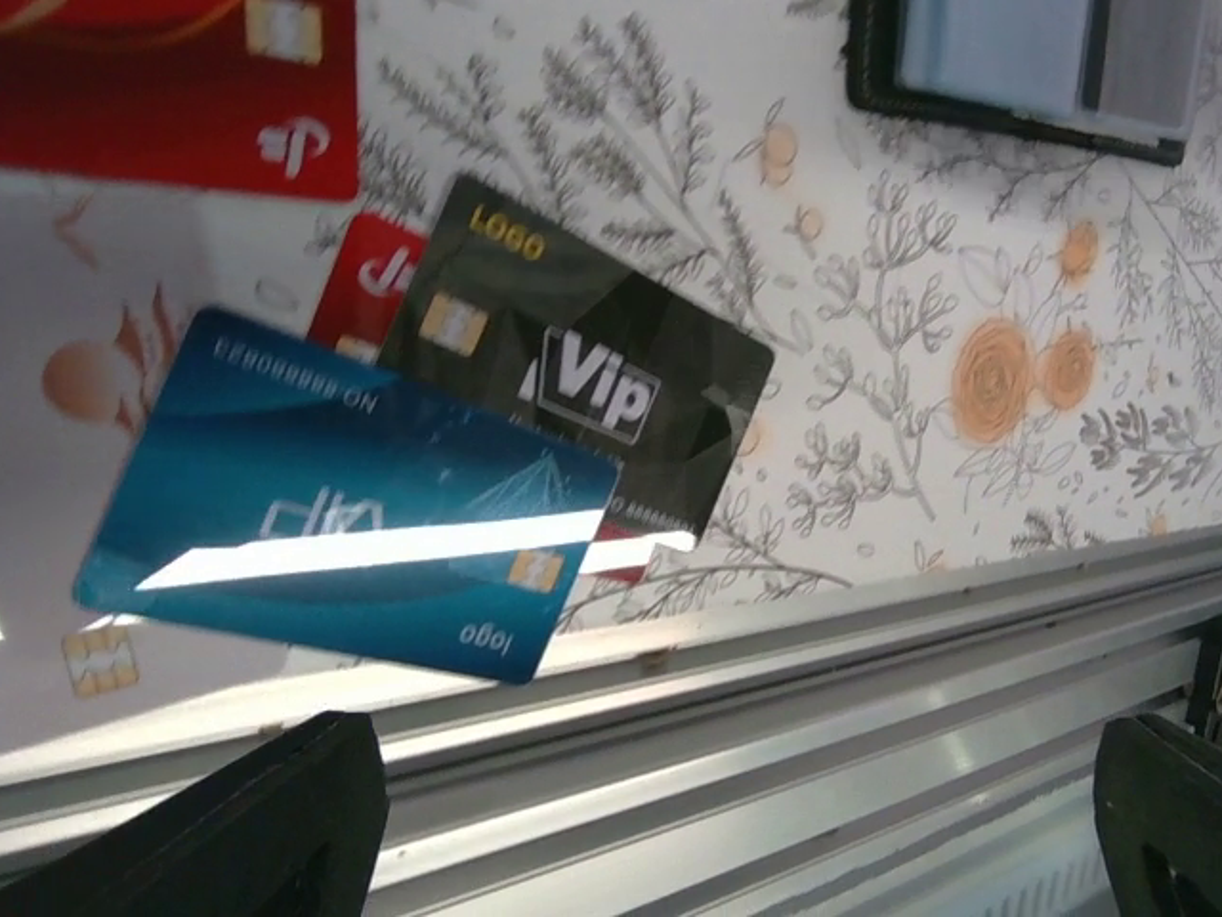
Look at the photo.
**Question:** Find a red card. Give the pixel, then the depth in centimetres.
**Answer:** column 359, row 268, 14.7 centimeters

**Question:** Point to the black VIP card, then give the depth in centimetres.
**Answer:** column 571, row 375, 17.4 centimeters

**Question:** Where in the image can you see a blue card?
**Answer:** column 344, row 497

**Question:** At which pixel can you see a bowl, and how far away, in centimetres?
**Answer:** Bowl not visible

**Question:** Locate a metal rail and estimate the distance from the camera (centimetres).
**Answer:** column 831, row 707, 24.4 centimeters

